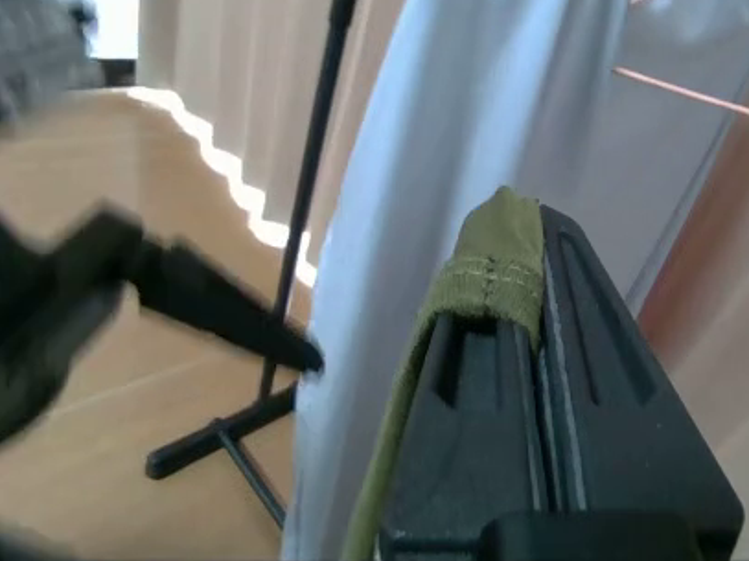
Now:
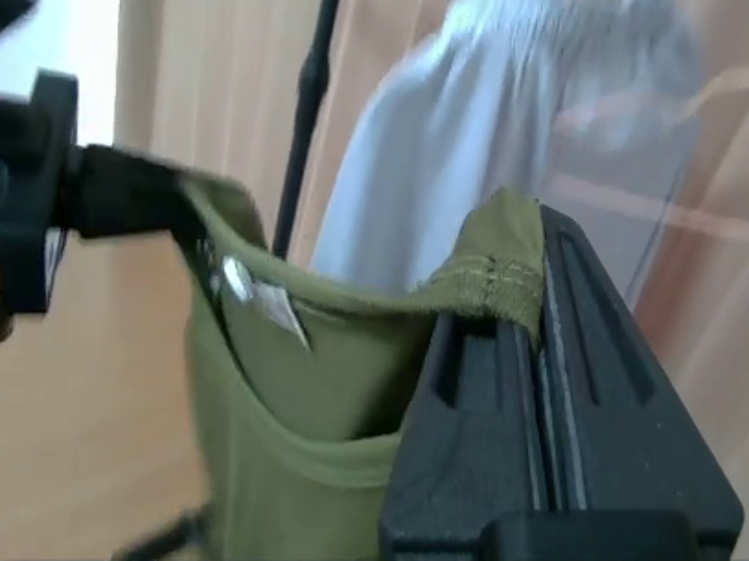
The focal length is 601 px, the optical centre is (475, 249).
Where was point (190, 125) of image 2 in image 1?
[220, 20]
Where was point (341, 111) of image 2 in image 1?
[380, 4]
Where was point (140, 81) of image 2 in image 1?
out of view
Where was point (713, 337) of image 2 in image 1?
out of view
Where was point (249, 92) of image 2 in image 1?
out of view
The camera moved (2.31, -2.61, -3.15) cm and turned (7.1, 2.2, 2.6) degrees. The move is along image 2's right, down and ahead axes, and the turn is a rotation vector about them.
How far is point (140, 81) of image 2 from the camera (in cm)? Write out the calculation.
Same point in image 1: out of view, so can't triangulate
Depth by eye ≈ 126.4 cm
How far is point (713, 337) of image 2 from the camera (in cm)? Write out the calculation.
Same point in image 1: out of view, so can't triangulate
Depth by eye ≈ 72.6 cm
